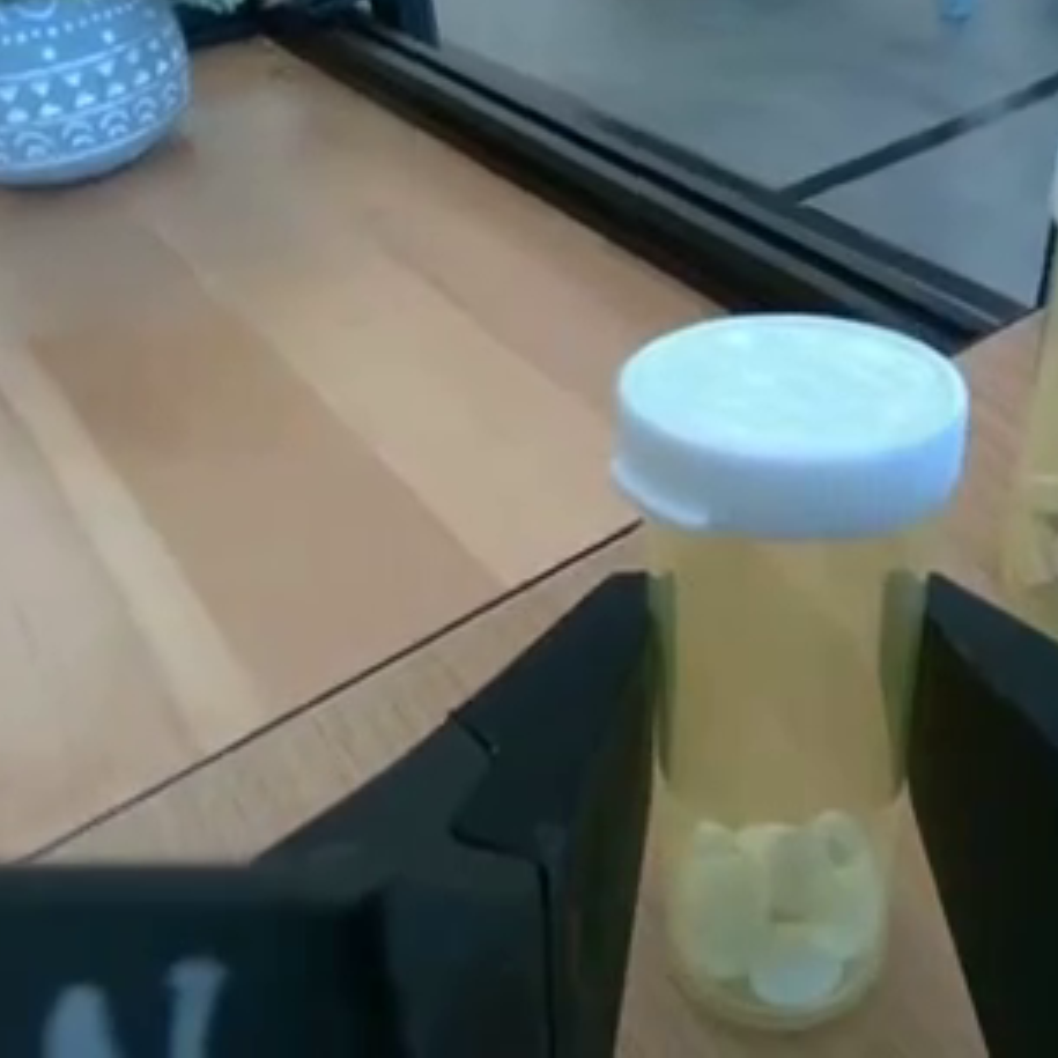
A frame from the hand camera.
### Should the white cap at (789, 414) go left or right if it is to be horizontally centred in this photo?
left

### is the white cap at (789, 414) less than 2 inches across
Yes.

